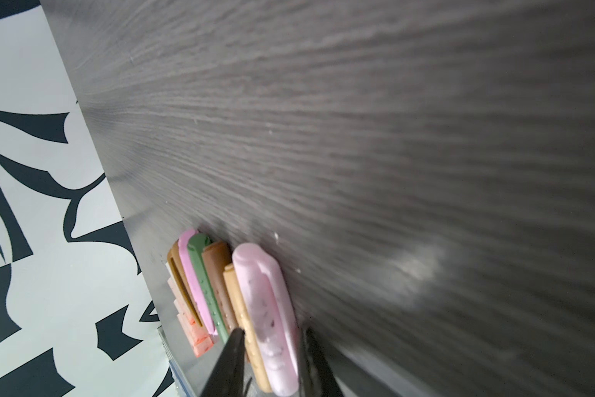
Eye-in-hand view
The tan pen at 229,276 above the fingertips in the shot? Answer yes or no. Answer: yes
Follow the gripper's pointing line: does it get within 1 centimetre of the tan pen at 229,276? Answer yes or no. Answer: no
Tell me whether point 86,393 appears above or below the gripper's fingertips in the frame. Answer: below
